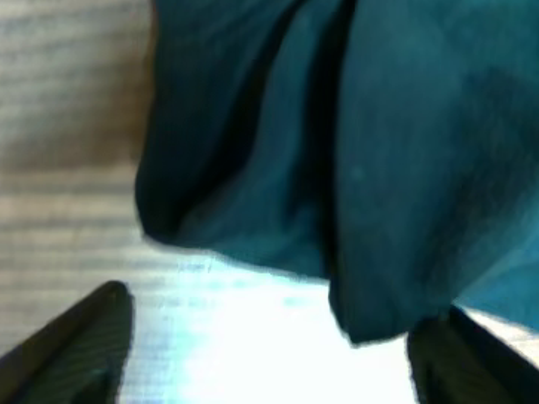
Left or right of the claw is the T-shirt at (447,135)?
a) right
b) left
a) right
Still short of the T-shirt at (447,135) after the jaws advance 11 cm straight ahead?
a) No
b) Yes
a) No
